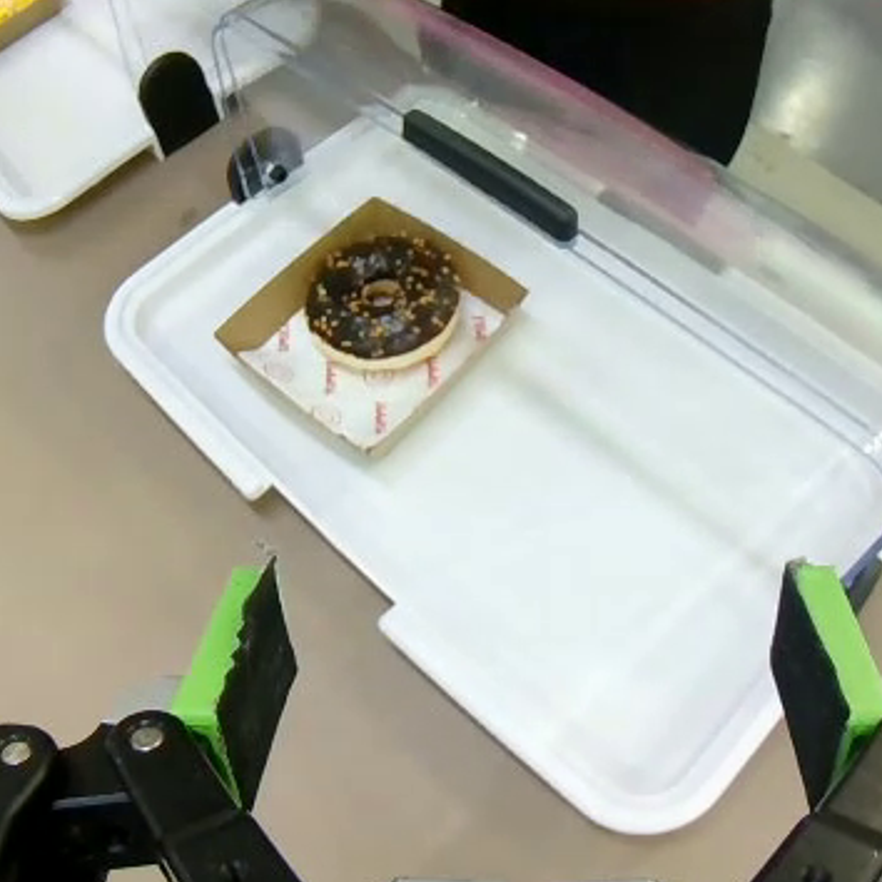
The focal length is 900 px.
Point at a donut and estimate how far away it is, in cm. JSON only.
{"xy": [387, 292], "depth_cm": 53.7}
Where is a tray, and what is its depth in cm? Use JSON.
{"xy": [519, 571], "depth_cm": 46.3}
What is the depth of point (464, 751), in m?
0.416
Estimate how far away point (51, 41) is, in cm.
73.7
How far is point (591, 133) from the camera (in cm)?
39.3
